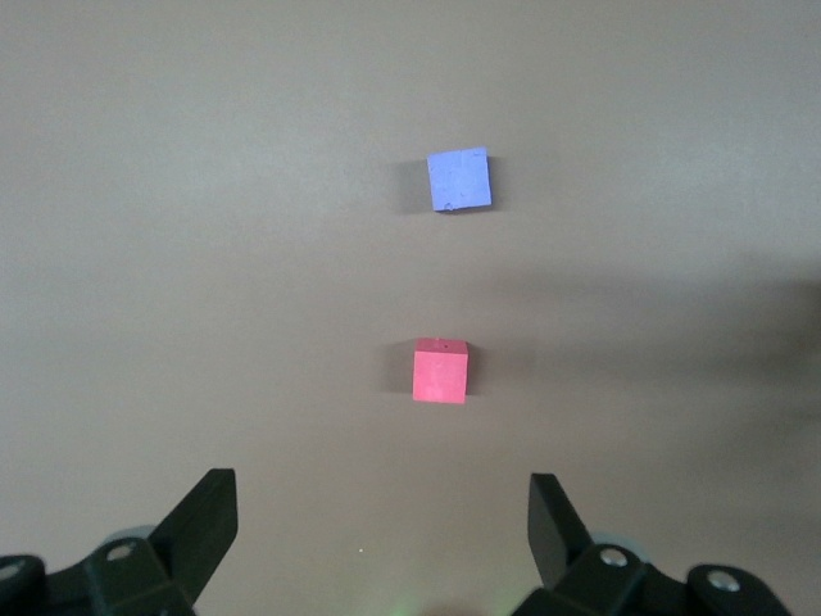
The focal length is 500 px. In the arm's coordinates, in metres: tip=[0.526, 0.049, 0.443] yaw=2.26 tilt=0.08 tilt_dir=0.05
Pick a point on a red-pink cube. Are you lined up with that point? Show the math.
Red-pink cube: pixel (440, 372)
Where the gripper would land: (423, 309)
Offset right in the picture ≈ 0.020 m
Offset up in the picture ≈ -0.065 m
Picture right, in the arm's axes = (cos(yaw), sin(yaw)) = (cos(2.26), sin(2.26)) = (-0.636, 0.772)
Picture up, in the arm's axes = (-sin(yaw), cos(yaw)) = (-0.772, -0.636)
Move = offset right × picture right + offset up × picture up = 0.020 × (-0.636, 0.772) + (-0.065) × (-0.772, -0.636) = (0.037, 0.057) m
Goal = tip + move = (0.526, 0.049) + (0.037, 0.057) = (0.563, 0.106) m
Length of the move = √(0.037² + 0.057²) = 0.068 m
Lined up (within 0.02 m)? 0.068 ≥ 0.02, so no
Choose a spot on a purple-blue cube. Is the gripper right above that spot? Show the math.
Purple-blue cube: pixel (458, 180)
Where the gripper would land: (423, 309)
Offset right in the picture ≈ 0.042 m
Offset up in the picture ≈ 0.145 m
Picture right, in the arm's axes = (cos(yaw), sin(yaw)) = (cos(2.26), sin(2.26)) = (-0.636, 0.772)
Picture up, in the arm's axes = (-sin(yaw), cos(yaw)) = (-0.772, -0.636)
Move = offset right × picture right + offset up × picture up = 0.042 × (-0.636, 0.772) + 0.145 × (-0.772, -0.636) = (-0.139, -0.060) m
Goal = tip + move = (0.526, 0.049) + (-0.139, -0.060) = (0.387, -0.011) m
Length of the move = √((-0.139)² + (-0.060)²) = 0.151 m
Lined up (within 0.02 m)? 0.151 ≥ 0.02, so no
